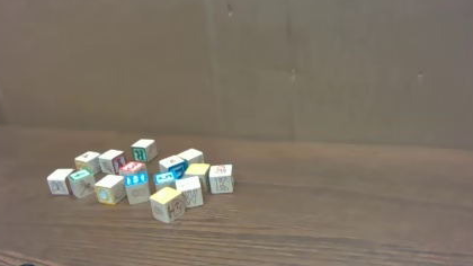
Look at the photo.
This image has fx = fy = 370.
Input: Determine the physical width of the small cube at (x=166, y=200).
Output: 4.2 centimetres
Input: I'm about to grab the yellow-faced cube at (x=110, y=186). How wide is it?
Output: 4.1 centimetres
